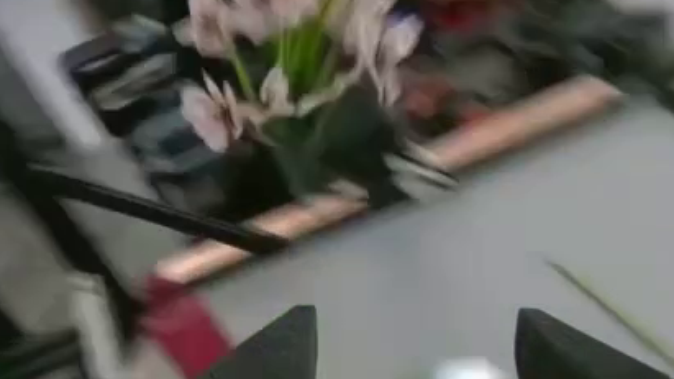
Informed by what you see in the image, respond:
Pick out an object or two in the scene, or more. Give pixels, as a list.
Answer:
- spray (287, 35)

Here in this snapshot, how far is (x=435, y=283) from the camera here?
0.52m

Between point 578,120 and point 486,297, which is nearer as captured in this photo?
point 486,297

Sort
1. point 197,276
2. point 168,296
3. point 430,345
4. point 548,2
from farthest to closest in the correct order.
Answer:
point 548,2 > point 197,276 > point 168,296 > point 430,345

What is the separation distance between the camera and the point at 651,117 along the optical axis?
2.103ft

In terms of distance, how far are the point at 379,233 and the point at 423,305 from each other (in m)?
0.17

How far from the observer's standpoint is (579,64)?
2.10 meters

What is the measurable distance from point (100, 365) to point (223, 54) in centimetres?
46.8

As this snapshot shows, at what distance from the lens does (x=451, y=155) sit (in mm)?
770

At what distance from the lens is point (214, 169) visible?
2.80 metres

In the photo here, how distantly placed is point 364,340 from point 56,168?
0.39m

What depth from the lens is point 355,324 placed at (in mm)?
517

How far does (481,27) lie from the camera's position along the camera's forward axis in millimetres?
4056

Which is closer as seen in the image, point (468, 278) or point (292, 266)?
point (468, 278)

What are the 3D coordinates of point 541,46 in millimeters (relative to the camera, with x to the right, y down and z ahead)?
(883, -610, 2280)

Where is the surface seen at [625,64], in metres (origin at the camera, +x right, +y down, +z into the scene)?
(1.149, -0.495, 2.078)

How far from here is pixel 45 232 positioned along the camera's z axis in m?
0.62

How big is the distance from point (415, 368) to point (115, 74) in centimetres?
31.0
